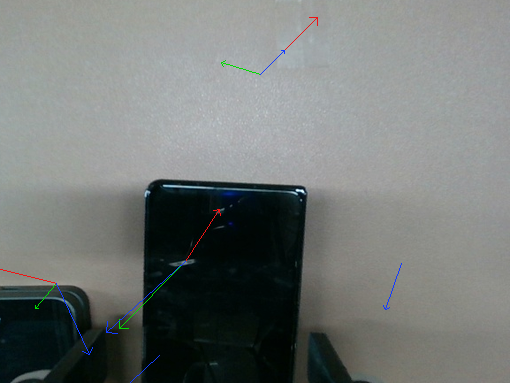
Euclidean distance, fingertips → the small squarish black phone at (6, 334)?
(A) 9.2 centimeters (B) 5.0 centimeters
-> (A)
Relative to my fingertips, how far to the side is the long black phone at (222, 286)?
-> 0.7 centimeters right
